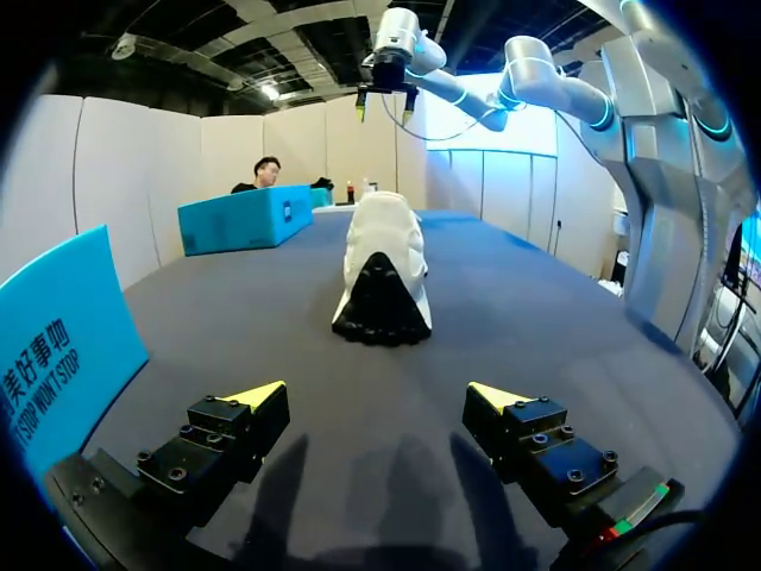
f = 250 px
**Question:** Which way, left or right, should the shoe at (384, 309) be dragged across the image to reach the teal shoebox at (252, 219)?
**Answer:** left

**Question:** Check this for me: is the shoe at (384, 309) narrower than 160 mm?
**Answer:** Yes.

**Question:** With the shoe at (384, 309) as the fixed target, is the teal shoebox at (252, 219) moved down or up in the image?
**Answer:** down

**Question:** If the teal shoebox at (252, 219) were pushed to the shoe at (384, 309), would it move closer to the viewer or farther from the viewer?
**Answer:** closer

